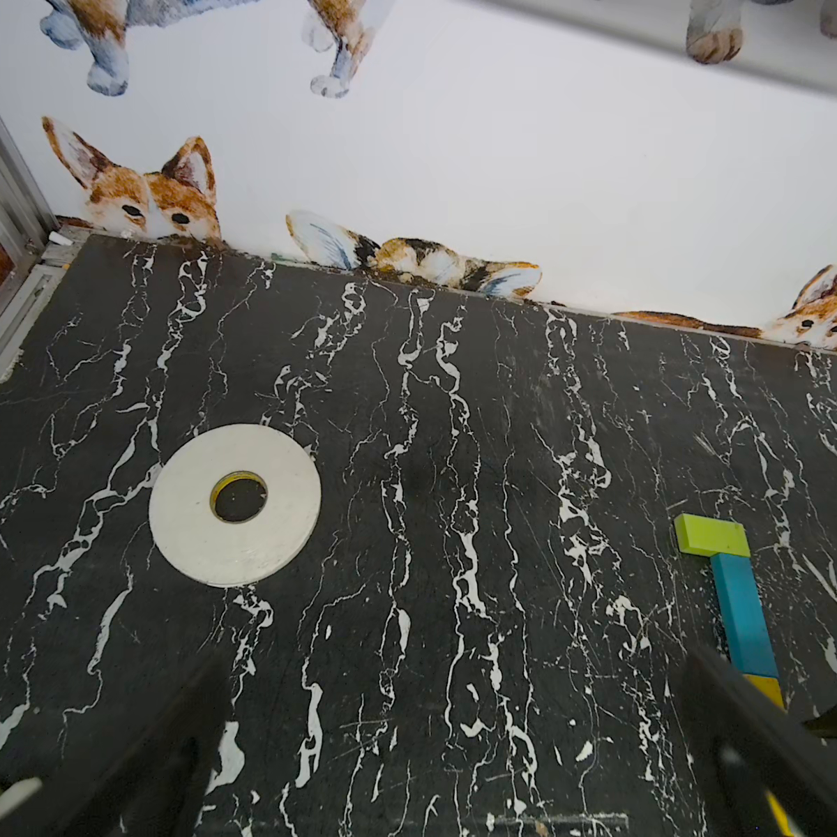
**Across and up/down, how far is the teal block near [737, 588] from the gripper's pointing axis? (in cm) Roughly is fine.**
right: 24 centimetres; down: 21 centimetres

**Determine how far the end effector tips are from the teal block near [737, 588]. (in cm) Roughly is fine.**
39 centimetres

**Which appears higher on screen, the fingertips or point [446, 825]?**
the fingertips

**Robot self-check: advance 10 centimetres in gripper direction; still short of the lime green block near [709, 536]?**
yes

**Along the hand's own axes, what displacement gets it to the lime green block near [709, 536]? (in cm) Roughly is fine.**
right: 23 centimetres; down: 19 centimetres; forward: 26 centimetres

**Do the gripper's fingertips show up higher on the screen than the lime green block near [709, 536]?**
no

